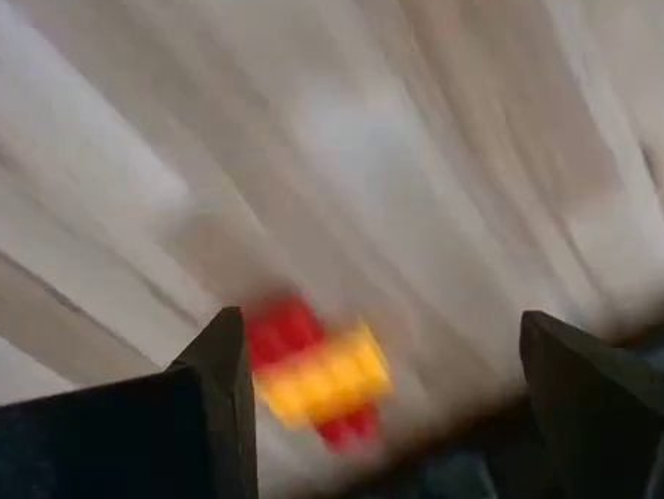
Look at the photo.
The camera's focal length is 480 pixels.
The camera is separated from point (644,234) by 23.7 centimeters.
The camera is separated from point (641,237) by 23.8 centimeters.
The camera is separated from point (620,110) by 20.3 centimeters.
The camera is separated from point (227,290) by 24.9 centimeters.
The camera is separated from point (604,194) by 22.5 centimeters.
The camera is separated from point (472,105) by 20.2 centimeters.
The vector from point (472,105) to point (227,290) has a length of 14.8 centimeters.
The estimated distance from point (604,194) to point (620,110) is 4.3 centimeters.
